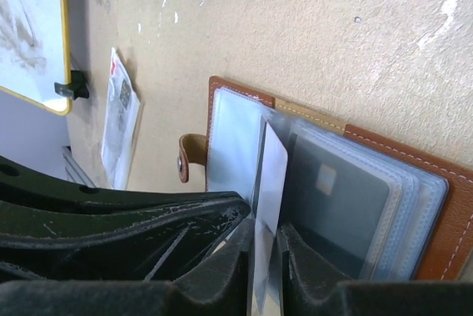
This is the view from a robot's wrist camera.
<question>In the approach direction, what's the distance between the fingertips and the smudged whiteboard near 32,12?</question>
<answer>32.4 cm or so.</answer>
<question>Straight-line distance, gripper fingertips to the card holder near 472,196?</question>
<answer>About 8.3 cm straight-line.</answer>
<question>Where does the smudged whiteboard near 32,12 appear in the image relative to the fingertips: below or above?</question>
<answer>The smudged whiteboard near 32,12 appears above the fingertips in the image.</answer>
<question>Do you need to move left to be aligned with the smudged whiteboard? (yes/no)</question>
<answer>Yes</answer>
